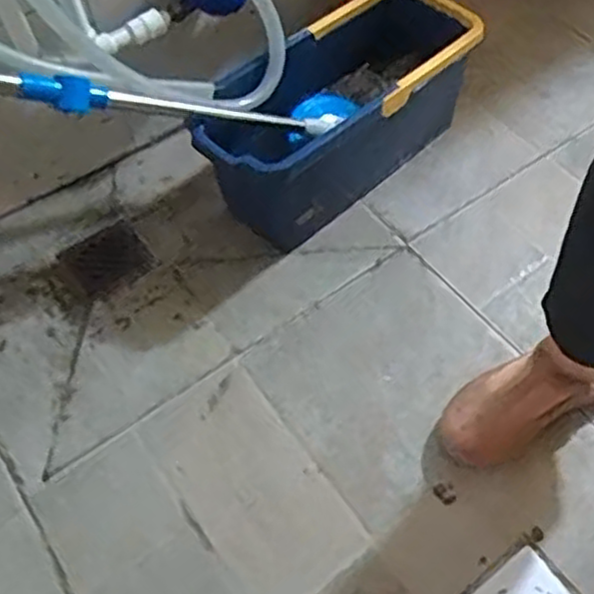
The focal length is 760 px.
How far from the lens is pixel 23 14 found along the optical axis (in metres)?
0.914

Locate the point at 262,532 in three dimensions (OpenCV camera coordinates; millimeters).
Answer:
(-36, 261, 898)

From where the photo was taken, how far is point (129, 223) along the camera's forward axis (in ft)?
3.807

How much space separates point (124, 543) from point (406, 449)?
1.092 feet

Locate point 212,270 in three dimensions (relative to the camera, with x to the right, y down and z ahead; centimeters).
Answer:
(-11.9, -4.1, 110.5)

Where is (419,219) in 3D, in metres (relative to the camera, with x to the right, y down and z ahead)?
(0.186, -0.118, 1.127)

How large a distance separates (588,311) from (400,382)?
27.0cm

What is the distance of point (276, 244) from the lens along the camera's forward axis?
1124 millimetres

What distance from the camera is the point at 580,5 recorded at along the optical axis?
1.491 meters

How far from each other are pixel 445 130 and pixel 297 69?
0.916ft

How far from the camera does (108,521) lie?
0.919 metres

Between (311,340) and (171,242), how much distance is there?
10.55 inches

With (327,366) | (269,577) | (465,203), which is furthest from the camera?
(465,203)

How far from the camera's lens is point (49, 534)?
91.1 cm

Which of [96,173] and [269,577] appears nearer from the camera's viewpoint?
[269,577]

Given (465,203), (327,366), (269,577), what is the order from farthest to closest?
(465,203) → (327,366) → (269,577)

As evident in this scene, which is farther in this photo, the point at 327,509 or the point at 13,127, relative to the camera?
the point at 13,127

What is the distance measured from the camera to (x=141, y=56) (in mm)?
1060

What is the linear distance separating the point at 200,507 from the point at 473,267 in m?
0.482

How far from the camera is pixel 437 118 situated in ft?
3.938

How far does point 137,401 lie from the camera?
1005 millimetres

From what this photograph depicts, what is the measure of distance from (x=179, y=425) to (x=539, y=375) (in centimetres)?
44.3
